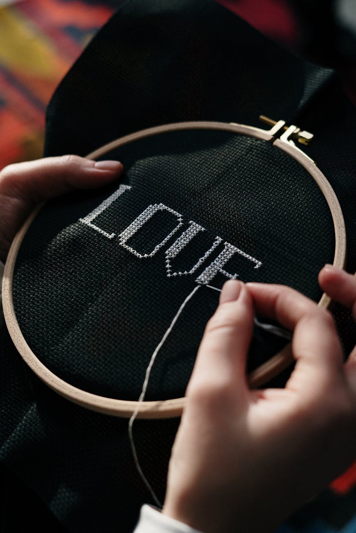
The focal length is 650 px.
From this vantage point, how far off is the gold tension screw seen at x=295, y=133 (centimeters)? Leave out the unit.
36.8
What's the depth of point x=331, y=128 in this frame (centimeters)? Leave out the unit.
37.8
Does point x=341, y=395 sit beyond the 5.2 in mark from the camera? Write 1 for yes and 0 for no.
1
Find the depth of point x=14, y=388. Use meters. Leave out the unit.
0.347
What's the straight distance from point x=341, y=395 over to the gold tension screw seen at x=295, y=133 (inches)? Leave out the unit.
6.2
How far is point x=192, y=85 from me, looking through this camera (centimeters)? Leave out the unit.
40.5
